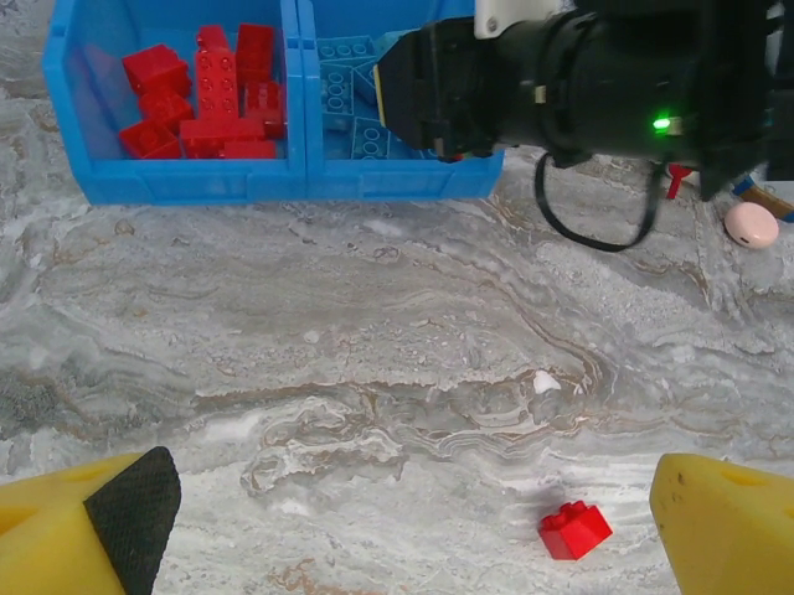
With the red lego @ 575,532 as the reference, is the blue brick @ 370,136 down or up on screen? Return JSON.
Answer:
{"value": "up"}
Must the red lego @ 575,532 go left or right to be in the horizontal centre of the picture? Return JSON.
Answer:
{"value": "left"}
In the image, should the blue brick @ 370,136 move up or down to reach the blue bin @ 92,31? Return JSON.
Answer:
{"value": "up"}
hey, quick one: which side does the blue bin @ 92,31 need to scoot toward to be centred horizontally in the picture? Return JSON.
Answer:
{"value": "right"}
